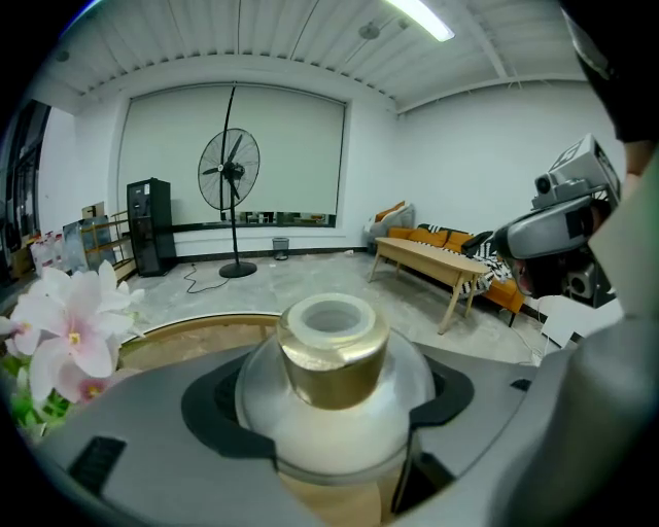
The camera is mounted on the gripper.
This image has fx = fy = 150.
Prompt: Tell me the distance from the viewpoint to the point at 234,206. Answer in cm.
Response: Approximately 135.0 cm

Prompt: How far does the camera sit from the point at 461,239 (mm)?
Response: Approximately 1592 mm

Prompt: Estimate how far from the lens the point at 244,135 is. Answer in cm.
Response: Approximately 105.9 cm

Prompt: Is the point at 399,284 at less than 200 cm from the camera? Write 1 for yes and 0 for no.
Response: 1

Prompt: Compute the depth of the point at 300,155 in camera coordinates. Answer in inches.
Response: Approximately 81.2 in

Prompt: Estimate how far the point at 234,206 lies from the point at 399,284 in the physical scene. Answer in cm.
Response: Approximately 191.1 cm

